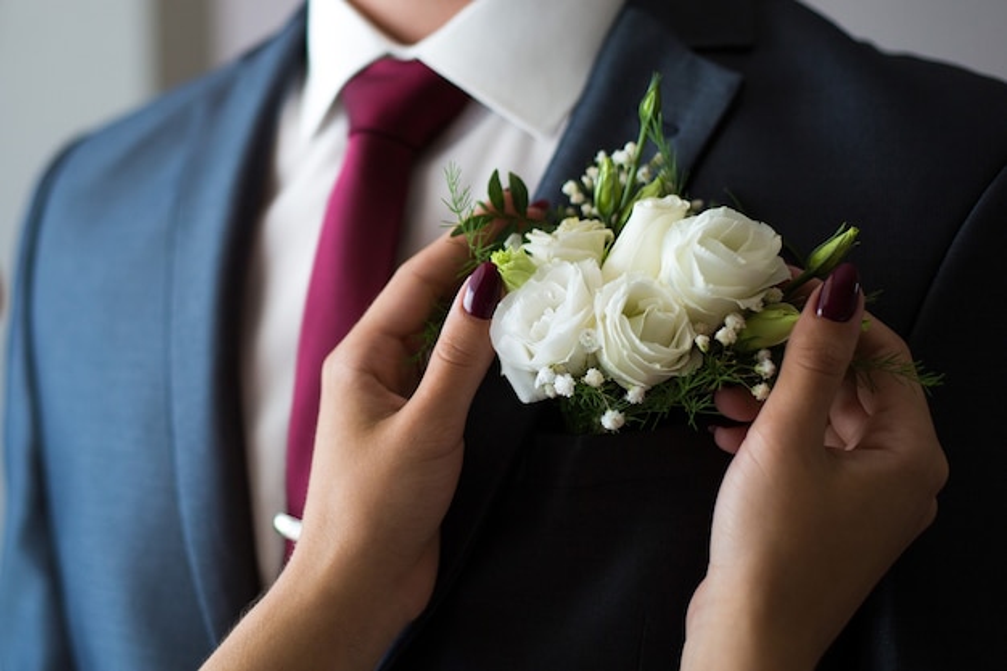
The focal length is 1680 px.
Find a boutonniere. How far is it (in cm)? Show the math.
Position in the image: (636, 288)
Edge pixels: (472, 255), (935, 380)
Span in the image = sqrt((935 - 472)^2 + (380 - 255)^2) = 480 px
Physical span ≈ 14.5 cm
Depth = focal length * physical span / span in the image = 1680 * 14.5 / 480 = 50.8 cm
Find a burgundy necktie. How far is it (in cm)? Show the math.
Position in the image: (361, 226)
Edge pixels: (290, 512), (412, 61)
Span in the image = sqrt((412 - 290)^2 + (512 - 61)^2) = 467 px
Physical span ≈ 18.0 cm
Depth = focal length * physical span / span in the image = 1680 * 18.0 / 467 = 64.8 cm
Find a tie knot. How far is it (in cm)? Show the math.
Position in the image: (401, 102)
Edge pixels: (343, 97), (462, 105)
Span in the image = sqrt((462 - 343)^2 + (105 - 97)^2) = 119 px
Physical span ≈ 4.7 cm
Depth = focal length * physical span / span in the image = 1680 * 4.7 / 119 = 66.4 cm
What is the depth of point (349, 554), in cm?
55.0
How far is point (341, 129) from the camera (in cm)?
69.0
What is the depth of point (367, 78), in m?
0.67
